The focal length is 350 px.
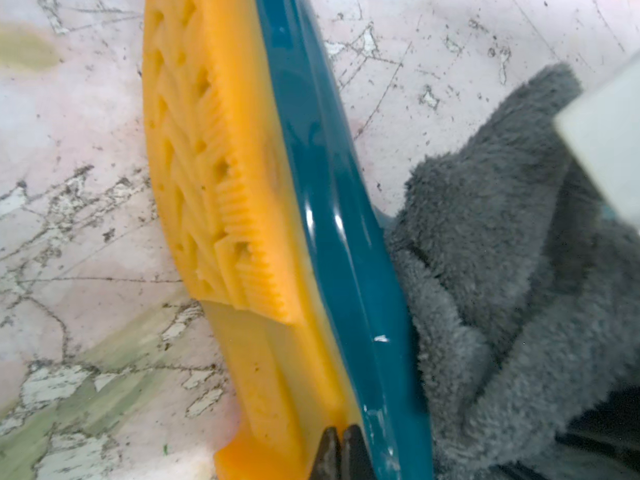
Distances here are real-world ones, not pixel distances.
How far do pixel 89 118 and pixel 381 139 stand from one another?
127 millimetres

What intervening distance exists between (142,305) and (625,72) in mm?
158

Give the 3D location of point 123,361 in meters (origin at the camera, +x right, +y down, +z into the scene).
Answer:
(-0.073, 0.043, 0.135)

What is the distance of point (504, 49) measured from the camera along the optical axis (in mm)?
221

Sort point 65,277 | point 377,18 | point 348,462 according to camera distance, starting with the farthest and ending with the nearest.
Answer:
point 377,18 > point 65,277 > point 348,462

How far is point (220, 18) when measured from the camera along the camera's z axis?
79 mm

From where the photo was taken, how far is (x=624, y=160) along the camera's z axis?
0.222ft

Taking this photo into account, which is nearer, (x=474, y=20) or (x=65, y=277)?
(x=65, y=277)

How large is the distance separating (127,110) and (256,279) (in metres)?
0.10

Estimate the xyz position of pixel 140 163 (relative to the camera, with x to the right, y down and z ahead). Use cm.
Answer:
(-7.0, -2.8, 14.4)

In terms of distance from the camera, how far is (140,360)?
0.449 feet

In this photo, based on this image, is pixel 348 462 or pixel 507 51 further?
pixel 507 51

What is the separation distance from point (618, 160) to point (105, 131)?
163mm

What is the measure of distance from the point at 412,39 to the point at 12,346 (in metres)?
0.22

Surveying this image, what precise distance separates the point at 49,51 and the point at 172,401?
0.432ft

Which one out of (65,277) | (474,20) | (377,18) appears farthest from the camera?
(474,20)

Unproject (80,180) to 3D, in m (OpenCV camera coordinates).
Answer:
(-0.089, -0.020, 0.137)

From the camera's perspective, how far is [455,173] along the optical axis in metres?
0.10

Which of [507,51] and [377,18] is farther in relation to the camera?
[507,51]

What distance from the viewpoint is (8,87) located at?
0.436 feet

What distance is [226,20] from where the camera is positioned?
3.14 inches

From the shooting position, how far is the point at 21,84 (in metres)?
0.13

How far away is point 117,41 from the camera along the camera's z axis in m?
0.15
